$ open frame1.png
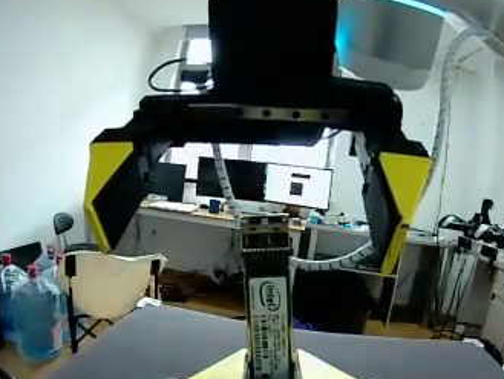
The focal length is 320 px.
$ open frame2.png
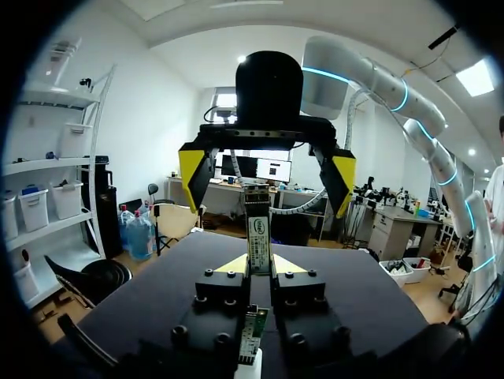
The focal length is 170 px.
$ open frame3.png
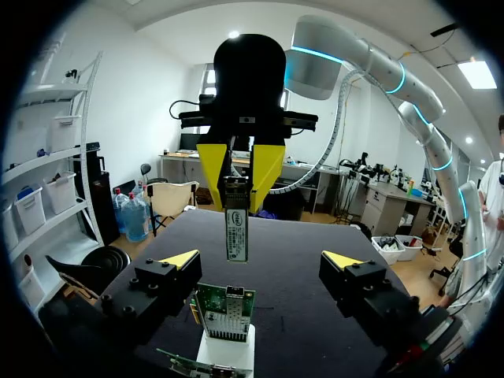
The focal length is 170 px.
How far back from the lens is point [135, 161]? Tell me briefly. Along the camera's viewing axis, point [135, 161] is 184 centimeters out.
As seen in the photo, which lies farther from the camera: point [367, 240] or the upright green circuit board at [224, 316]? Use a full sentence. Of point [367, 240] and the upright green circuit board at [224, 316], the more distant from the viewpoint is point [367, 240].
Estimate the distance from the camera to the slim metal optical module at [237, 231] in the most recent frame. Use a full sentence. The distance from the camera to the slim metal optical module at [237, 231] in the most recent frame comes out to 12 centimeters.
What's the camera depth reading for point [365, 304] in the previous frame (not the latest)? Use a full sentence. The depth of point [365, 304] in the previous frame (not the latest) is 25 centimeters.
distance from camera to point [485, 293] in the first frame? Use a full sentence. The distance from the camera to point [485, 293] in the first frame is 170 centimeters.
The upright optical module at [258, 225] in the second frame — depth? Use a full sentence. Measured from the camera, the upright optical module at [258, 225] in the second frame is 10 centimeters away.
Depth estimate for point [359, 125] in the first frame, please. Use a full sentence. Along the camera's viewing axis, point [359, 125] in the first frame is 16 centimeters out.
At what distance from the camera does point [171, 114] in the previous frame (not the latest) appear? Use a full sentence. Point [171, 114] in the previous frame (not the latest) is at a depth of 227 centimeters.
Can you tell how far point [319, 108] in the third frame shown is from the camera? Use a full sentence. Point [319, 108] in the third frame shown has a depth from the camera of 255 centimeters.
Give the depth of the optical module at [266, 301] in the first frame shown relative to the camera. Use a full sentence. The estimated depth of the optical module at [266, 301] in the first frame shown from the camera is 10 centimeters.
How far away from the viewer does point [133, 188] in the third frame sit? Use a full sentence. Seen from the camera, point [133, 188] in the third frame lies at a depth of 182 centimeters.
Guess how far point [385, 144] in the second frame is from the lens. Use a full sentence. The scene depth at point [385, 144] in the second frame is 235 centimeters.
